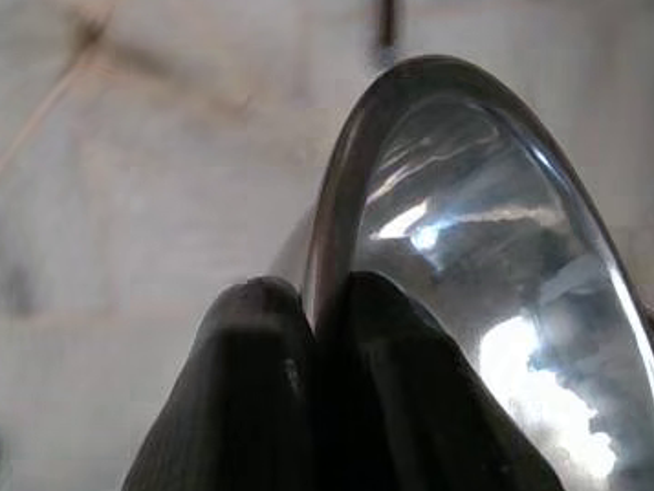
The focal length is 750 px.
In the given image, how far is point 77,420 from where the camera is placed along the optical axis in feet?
2.10

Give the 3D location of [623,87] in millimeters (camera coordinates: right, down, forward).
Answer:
(361, -193, 945)

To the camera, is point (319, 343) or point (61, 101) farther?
point (61, 101)

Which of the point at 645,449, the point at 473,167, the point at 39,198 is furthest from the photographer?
the point at 39,198

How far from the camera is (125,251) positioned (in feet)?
2.19

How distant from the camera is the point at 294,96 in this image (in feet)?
2.50

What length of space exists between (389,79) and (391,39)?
675 mm

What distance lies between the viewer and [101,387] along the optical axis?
2.135 feet

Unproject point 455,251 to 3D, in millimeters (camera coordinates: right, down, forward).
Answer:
(30, 2, 181)

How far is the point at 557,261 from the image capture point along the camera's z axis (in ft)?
0.66

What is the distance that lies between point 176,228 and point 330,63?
0.25 metres

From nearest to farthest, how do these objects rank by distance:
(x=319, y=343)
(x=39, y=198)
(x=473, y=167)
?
(x=319, y=343) → (x=473, y=167) → (x=39, y=198)

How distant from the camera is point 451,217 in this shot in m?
0.18

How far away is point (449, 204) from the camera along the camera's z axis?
17.6 centimetres

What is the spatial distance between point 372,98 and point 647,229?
908 millimetres

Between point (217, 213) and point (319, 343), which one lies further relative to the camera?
point (217, 213)

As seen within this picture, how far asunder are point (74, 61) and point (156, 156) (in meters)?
0.11

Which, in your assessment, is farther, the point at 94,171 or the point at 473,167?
the point at 94,171

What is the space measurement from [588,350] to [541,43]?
2.504 ft

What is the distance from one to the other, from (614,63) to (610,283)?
817 millimetres

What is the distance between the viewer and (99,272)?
657 mm

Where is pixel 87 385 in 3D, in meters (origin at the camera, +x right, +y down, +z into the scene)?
(-0.214, 0.126, 0.645)

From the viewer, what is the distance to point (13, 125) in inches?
24.84
